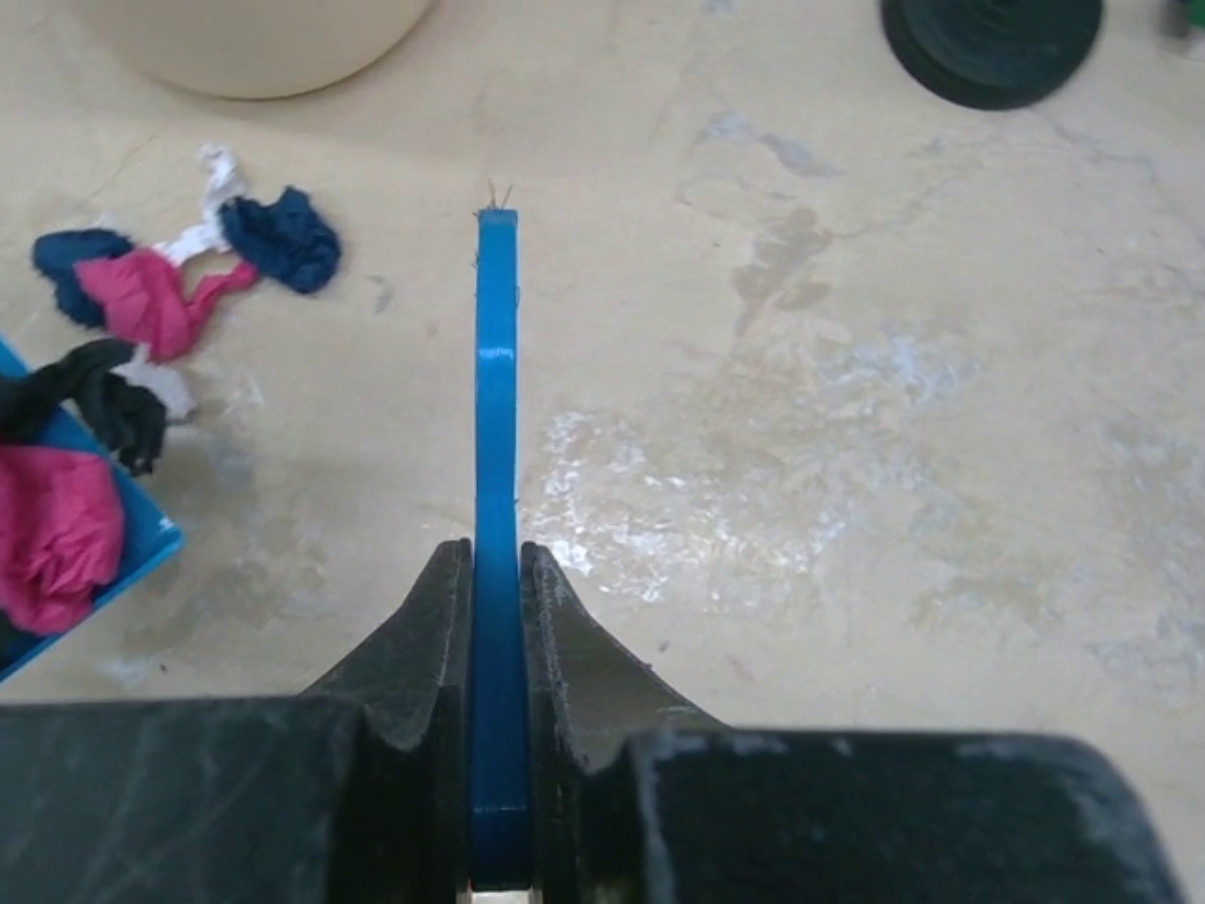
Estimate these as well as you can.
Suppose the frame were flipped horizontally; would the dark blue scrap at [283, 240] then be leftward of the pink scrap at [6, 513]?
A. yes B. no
A
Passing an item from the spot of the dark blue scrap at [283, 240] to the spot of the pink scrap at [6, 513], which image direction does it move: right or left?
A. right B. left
B
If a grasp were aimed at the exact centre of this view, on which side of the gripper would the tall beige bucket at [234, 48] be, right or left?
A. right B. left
B
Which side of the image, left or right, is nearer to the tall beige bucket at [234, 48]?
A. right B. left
B
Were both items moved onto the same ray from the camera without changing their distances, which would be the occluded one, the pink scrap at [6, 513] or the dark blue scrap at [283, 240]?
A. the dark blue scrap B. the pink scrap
A
